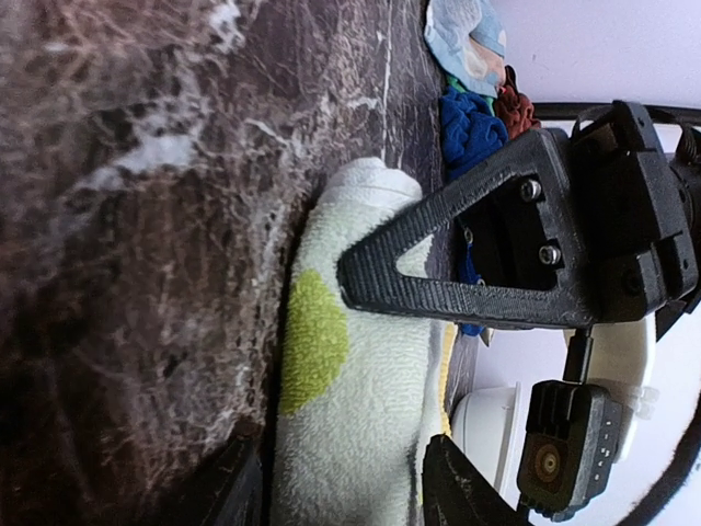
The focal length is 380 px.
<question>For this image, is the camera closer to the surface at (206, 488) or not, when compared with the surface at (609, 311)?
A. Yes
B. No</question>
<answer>A</answer>
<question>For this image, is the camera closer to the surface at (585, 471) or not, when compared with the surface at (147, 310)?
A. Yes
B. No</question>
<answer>B</answer>
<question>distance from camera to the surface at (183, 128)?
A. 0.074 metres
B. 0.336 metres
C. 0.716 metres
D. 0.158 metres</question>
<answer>A</answer>
